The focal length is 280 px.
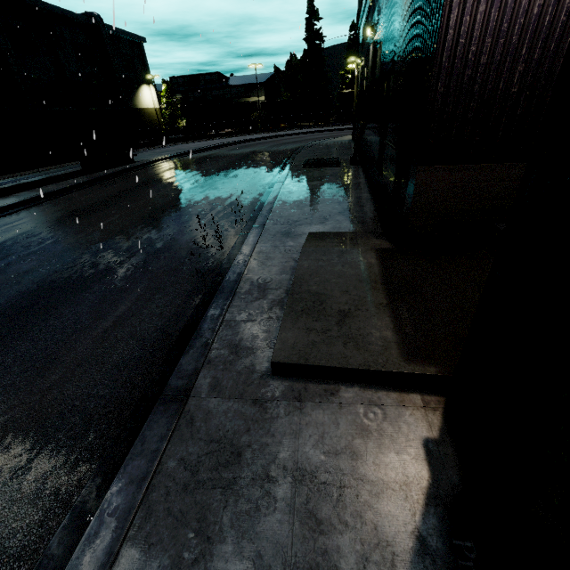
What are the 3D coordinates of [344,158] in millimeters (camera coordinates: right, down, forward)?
(3617, -7751, 17406)

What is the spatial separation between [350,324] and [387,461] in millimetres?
1606

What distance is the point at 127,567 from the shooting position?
200 cm

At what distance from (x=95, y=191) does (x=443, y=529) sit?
18058 millimetres

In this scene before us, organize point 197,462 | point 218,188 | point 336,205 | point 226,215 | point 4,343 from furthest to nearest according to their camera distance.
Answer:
point 218,188
point 226,215
point 336,205
point 4,343
point 197,462

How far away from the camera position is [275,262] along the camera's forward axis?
5.92 meters

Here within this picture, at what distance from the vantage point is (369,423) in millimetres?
2791

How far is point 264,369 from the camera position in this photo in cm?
347

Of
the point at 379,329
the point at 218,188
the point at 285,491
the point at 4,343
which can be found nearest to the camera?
the point at 285,491

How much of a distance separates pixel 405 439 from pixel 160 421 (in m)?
2.41

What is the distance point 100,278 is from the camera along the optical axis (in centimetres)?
639

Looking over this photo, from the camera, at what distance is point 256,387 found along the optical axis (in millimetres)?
3240

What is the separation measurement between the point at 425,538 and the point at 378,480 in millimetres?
443

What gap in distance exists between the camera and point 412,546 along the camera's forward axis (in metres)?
2.00

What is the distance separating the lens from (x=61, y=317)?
517 centimetres

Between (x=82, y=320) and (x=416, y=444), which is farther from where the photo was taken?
(x=82, y=320)

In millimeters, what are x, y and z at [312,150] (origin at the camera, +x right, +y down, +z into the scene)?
(2037, -10053, 21375)

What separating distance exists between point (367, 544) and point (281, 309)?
294cm

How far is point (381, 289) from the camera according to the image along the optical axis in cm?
437

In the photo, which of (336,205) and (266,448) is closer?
(266,448)

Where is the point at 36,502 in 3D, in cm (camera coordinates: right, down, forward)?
(-229, 200, 262)

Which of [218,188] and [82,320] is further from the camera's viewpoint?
[218,188]

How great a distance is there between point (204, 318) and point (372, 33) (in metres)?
15.3
